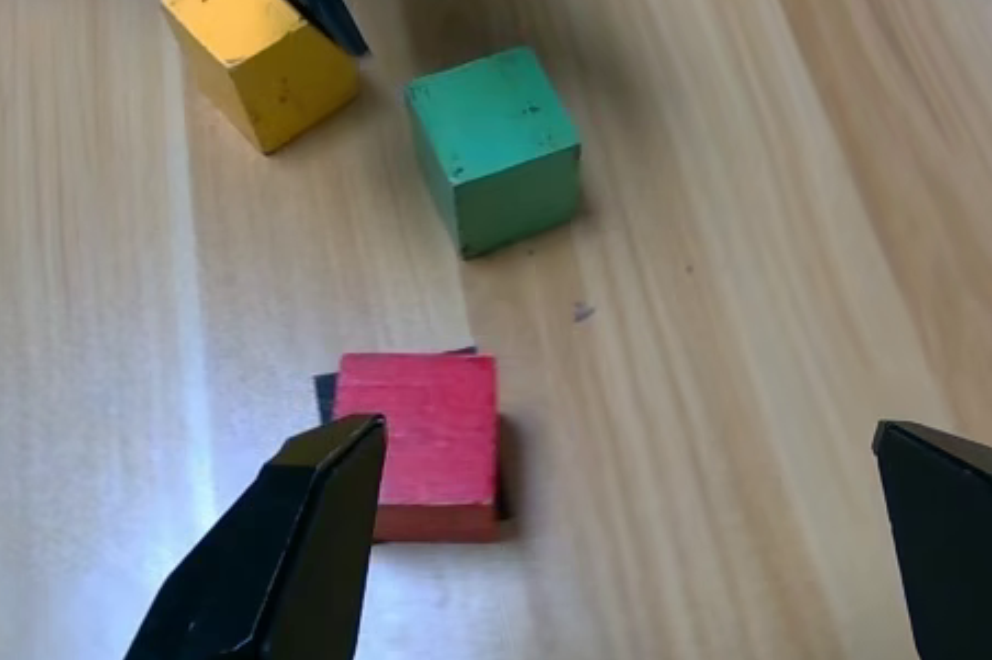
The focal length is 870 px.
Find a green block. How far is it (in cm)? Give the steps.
Position in the image: (494, 132)
Endpoints: (467, 65), (531, 233)
Span in pixels = sqrt((531 - 467)**2 + (233 - 65)**2) = 180 px
Physical span ~ 5.4 cm
Depth = focal length * physical span / span in pixels = 870 * 5.4 / 180 = 26.1 cm
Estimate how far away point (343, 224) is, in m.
0.282
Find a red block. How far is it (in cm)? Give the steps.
Position in the image: (435, 400)
Endpoints: (415, 356), (415, 540)
Span in pixels = 540 - 356 = 184 px
Physical span ~ 5.0 cm
Depth = focal length * physical span / span in pixels = 870 * 5.0 / 184 = 23.6 cm
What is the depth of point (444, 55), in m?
0.313
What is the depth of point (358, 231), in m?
0.282
